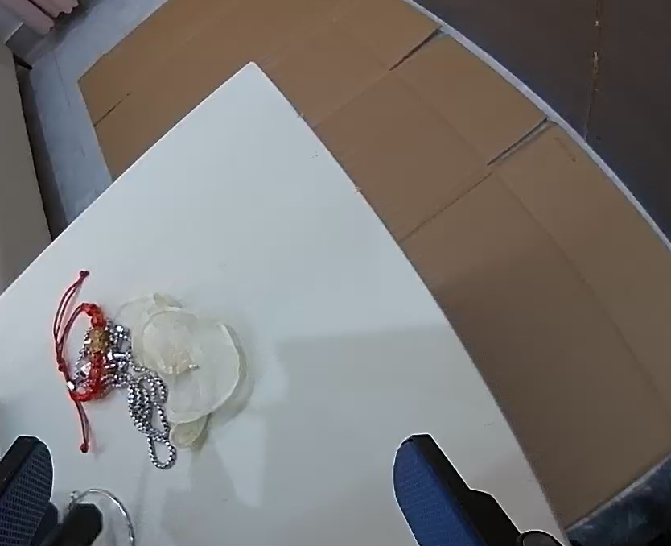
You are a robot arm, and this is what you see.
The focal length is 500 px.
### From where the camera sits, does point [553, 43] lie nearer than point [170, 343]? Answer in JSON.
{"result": false}

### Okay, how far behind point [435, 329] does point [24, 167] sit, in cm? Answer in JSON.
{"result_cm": 68.6}

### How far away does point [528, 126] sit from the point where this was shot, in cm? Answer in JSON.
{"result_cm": 66.1}

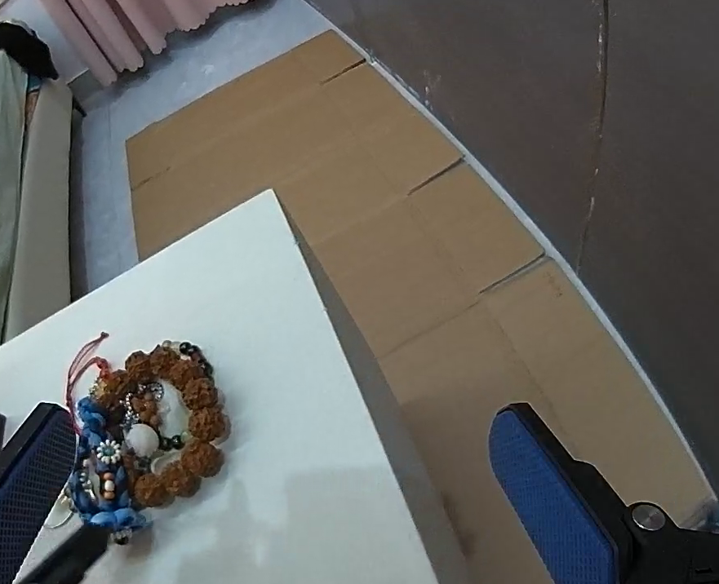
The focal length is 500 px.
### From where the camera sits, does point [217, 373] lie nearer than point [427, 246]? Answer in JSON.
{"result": true}

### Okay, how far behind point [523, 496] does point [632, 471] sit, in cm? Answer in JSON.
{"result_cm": 46.0}

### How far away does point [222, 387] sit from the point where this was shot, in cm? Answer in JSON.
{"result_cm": 27.5}

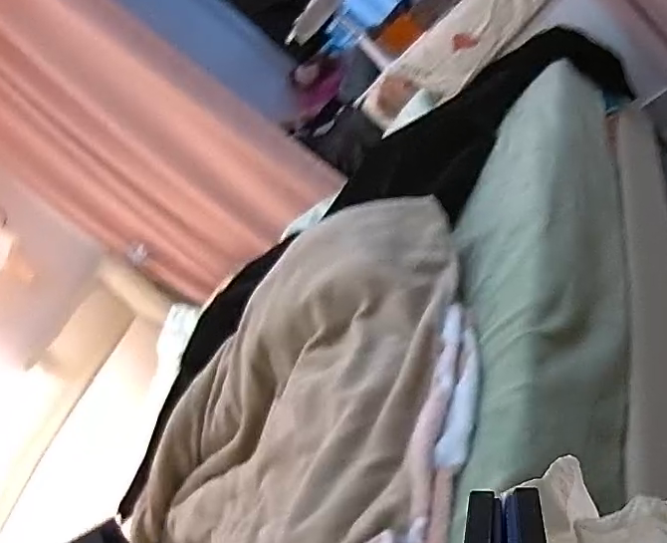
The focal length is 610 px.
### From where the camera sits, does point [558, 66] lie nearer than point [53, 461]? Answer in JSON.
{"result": true}

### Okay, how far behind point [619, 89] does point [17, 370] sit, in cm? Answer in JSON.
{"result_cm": 97.2}

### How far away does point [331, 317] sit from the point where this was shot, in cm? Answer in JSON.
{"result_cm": 71.7}

